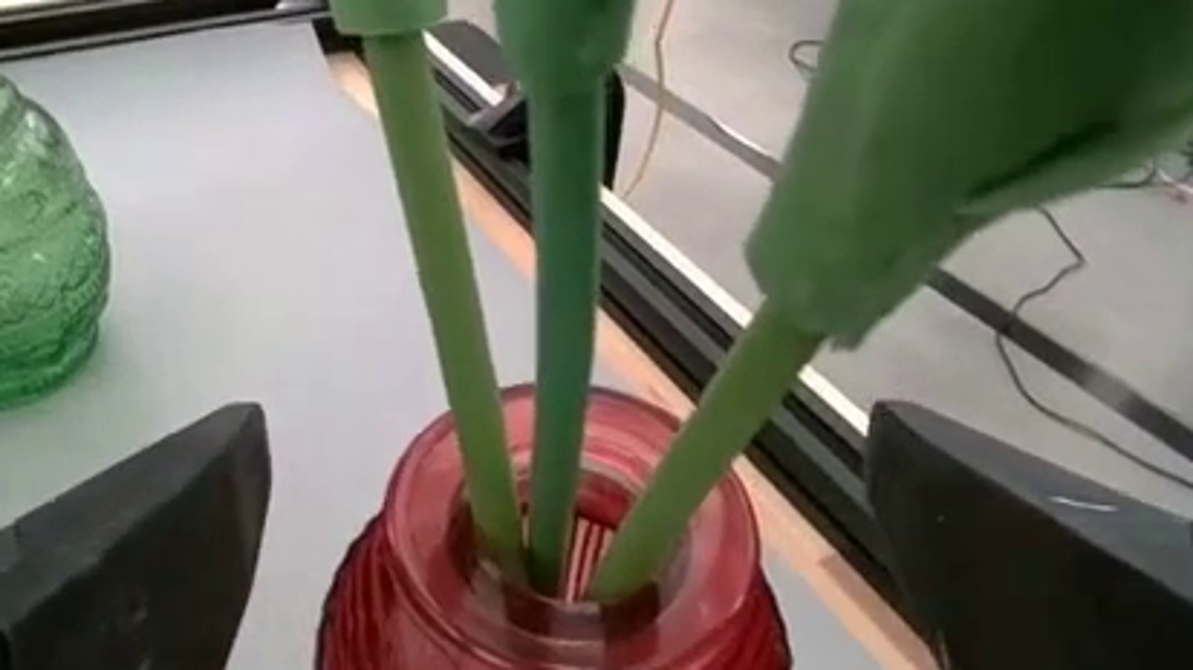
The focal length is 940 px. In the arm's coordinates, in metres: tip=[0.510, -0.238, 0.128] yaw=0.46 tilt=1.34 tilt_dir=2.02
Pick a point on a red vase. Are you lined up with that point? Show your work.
Red vase: pixel (544, 642)
Spot straight below the gripper: (573, 444)
Gap right in the picture ~ -0.005 m
Gap up in the picture ~ -0.029 m
Picture right, in the arm's axes = (cos(yaw), sin(yaw)) = (cos(0.46), sin(0.46)) = (0.896, 0.444)
Picture up, in the arm's axes = (-sin(yaw), cos(yaw)) = (-0.444, 0.896)
Move = gap right * picture right + gap up * picture up = -0.005 * (0.896, 0.444) + (-0.029) * (-0.444, 0.896) = (0.008, -0.028) m
Goal = tip + move = (0.510, -0.238) + (0.008, -0.028) = (0.518, -0.266) m
Length of the move = sqrt(0.008**2 + (-0.028)**2) = 0.029 m
Lined up (within 0.02 m)? 0.029 >= 0.02, so no
